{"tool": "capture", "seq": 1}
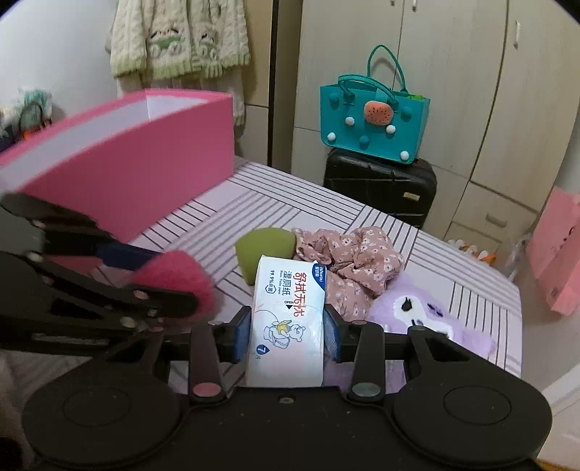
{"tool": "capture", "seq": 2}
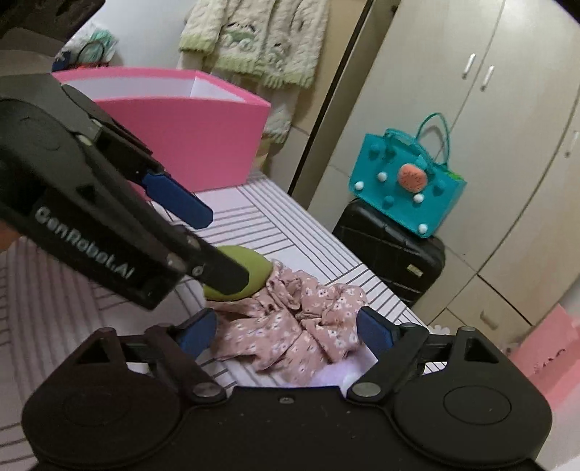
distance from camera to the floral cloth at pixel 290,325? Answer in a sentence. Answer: The floral cloth at pixel 290,325 sits 15.9 cm from the camera.
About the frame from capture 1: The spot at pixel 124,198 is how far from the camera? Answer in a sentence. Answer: Looking through the camera, the spot at pixel 124,198 is about 20.8 cm away.
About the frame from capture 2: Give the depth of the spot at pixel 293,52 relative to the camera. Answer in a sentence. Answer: Along the camera's viewing axis, the spot at pixel 293,52 is 83.0 cm out.
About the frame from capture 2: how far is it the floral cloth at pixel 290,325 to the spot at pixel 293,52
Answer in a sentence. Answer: The spot at pixel 293,52 lies at a distance from the floral cloth at pixel 290,325 of about 104.9 cm.
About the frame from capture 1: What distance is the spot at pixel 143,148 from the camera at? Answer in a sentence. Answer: The camera is separated from the spot at pixel 143,148 by 20.3 cm.
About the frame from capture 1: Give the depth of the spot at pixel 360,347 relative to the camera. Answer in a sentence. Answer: The spot at pixel 360,347 lies at roughly 8.4 cm from the camera.
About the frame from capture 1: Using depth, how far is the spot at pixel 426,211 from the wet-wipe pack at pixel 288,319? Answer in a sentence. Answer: The spot at pixel 426,211 and the wet-wipe pack at pixel 288,319 sit about 72.5 cm from each other.
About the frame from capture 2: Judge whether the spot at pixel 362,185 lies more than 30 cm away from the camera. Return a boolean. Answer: True
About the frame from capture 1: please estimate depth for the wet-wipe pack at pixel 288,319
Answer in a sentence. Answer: The scene depth at the wet-wipe pack at pixel 288,319 is 14.3 cm.
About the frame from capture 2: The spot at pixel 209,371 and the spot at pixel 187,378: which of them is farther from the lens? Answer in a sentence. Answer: Checking the spot at pixel 209,371 against the spot at pixel 187,378, the farther from the camera turns out to be the spot at pixel 209,371.
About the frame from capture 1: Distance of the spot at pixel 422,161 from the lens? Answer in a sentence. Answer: The spot at pixel 422,161 has a depth from the camera of 75.8 cm.
